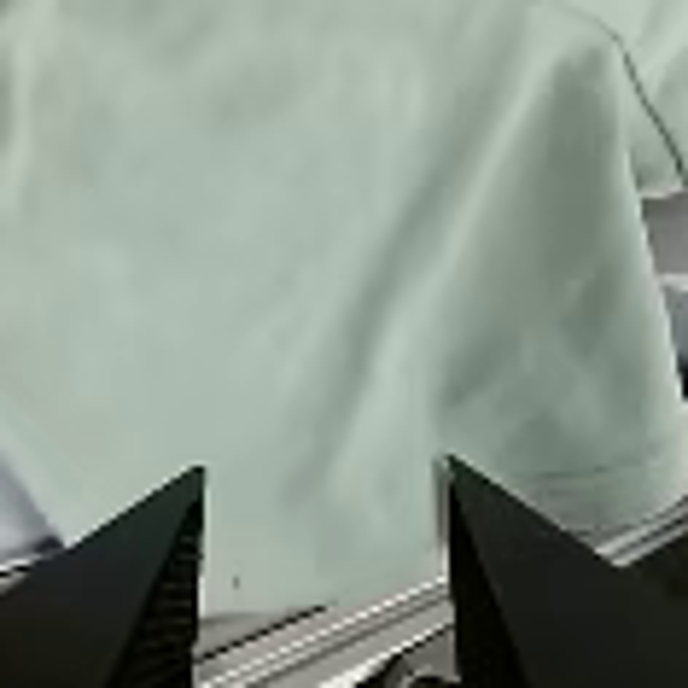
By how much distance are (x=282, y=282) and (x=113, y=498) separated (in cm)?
4.7

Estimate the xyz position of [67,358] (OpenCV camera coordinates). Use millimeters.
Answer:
(-41, 2, 209)

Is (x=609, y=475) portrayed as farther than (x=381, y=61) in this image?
Yes

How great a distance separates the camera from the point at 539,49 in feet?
0.84

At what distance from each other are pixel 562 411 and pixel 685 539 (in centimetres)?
25.3

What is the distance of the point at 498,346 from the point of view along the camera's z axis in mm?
298

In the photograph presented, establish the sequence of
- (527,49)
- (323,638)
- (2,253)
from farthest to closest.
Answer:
(323,638)
(527,49)
(2,253)

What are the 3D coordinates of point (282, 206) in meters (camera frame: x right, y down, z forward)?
(-0.010, -0.022, 0.227)

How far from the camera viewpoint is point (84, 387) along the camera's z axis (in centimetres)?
21.6

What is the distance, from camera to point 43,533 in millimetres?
239

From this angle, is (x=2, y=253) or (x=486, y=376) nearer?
(x=2, y=253)

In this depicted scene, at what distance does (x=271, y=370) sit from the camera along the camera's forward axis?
0.25 meters

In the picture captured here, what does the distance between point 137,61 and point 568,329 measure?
142 mm

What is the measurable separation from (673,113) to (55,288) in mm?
161

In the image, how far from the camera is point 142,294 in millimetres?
213

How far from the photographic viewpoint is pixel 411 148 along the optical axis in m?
0.24

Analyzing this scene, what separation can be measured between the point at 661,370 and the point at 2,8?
186 millimetres

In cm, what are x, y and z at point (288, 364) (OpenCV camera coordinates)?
(-1.0, 0.4, 25.6)

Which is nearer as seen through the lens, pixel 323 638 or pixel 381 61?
pixel 381 61

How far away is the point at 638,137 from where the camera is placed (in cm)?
30.0

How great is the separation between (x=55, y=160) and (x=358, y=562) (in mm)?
160

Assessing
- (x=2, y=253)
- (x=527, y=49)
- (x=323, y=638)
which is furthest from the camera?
(x=323, y=638)

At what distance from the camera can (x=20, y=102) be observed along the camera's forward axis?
169 mm
